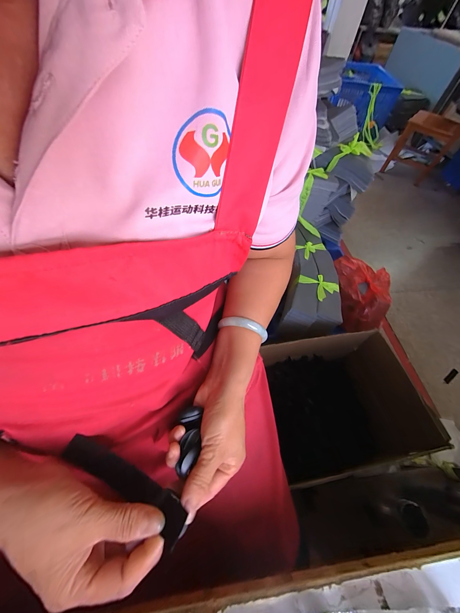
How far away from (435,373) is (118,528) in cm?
145.0

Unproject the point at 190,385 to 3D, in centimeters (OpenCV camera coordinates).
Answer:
(-5.0, 10.0, 28.7)

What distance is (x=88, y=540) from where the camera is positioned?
0.550 feet

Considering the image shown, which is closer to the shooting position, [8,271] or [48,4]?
[48,4]

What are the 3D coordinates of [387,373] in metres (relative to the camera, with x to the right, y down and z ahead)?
(0.533, 0.226, 0.767)

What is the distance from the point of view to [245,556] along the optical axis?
0.25 m

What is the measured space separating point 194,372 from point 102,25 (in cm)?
27.9

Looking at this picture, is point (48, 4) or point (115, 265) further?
point (115, 265)

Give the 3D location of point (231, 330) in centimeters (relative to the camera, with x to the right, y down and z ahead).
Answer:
(0.2, 3.1, 29.1)

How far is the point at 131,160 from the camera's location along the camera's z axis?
0.441 ft

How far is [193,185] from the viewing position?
0.14 metres

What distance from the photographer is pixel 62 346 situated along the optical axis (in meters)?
0.19

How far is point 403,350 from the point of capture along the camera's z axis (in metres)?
1.18

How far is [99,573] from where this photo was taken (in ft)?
0.55

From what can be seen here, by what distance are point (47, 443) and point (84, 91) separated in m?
0.28

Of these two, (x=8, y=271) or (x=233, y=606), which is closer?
(x=8, y=271)

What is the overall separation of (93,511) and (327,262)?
105.6 cm

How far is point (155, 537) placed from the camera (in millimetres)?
184

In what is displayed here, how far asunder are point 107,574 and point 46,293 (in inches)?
8.28

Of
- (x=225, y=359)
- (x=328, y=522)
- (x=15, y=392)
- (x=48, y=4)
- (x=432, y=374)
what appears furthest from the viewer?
(x=432, y=374)

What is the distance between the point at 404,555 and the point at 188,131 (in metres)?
0.42

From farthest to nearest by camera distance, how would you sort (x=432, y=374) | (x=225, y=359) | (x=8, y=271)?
(x=432, y=374)
(x=225, y=359)
(x=8, y=271)

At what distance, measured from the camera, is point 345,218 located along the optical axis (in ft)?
4.06
